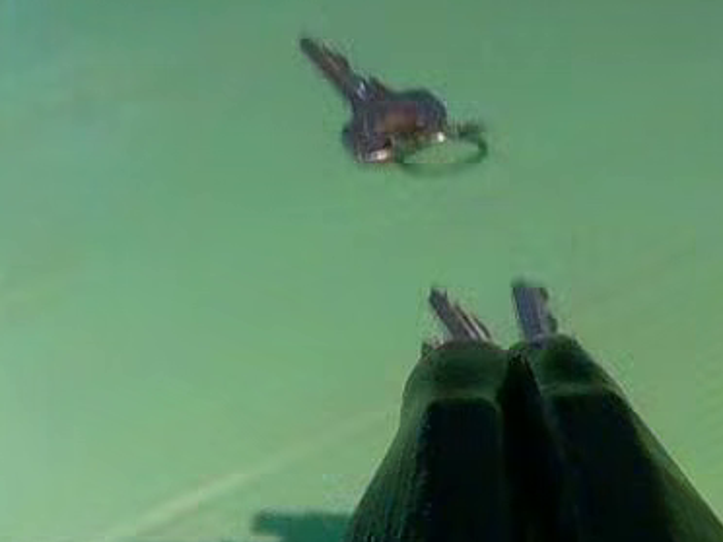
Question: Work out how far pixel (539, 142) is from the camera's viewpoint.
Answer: 175 mm

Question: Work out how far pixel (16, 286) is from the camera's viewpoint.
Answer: 166 mm

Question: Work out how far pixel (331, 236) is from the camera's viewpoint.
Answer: 165 mm

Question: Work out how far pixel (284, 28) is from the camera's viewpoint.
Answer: 209 mm

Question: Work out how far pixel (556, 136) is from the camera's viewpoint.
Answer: 175 mm

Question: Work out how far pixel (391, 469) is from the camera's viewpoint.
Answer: 73 mm

